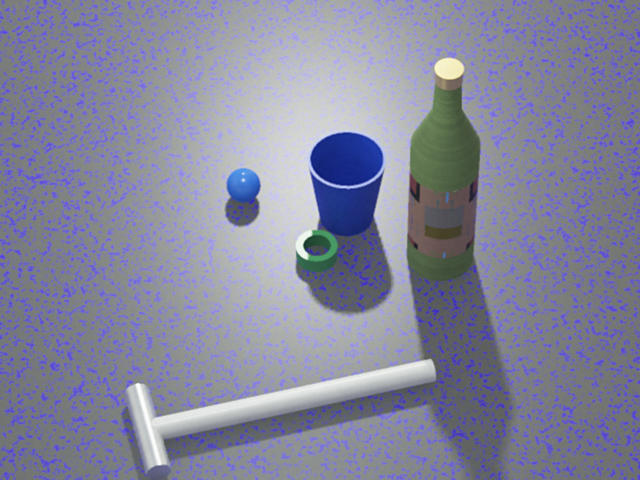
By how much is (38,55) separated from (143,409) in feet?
1.90

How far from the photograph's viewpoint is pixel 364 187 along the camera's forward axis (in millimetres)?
2812

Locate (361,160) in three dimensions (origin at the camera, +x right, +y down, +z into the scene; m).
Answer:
(0.047, -0.091, 2.883)

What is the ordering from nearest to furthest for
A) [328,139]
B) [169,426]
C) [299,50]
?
[169,426] → [328,139] → [299,50]

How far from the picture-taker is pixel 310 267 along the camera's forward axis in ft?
9.35

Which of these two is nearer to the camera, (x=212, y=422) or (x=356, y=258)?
(x=212, y=422)

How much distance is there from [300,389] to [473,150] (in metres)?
0.32

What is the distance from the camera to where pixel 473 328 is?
2.80 m

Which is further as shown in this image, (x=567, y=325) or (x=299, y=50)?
(x=299, y=50)

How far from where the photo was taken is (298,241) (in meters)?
2.86

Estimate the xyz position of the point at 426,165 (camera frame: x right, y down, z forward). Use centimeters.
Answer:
(11.4, -8.0, 270.8)

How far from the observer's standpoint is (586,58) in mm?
3073

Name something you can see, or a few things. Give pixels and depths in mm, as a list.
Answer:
- hammer (256, 408): 2699 mm

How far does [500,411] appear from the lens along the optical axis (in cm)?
272.4

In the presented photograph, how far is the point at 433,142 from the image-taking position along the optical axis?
2.69 meters

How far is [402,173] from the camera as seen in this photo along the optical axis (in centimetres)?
295.1

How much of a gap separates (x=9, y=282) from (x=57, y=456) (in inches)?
9.88

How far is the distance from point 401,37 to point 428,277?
0.39m
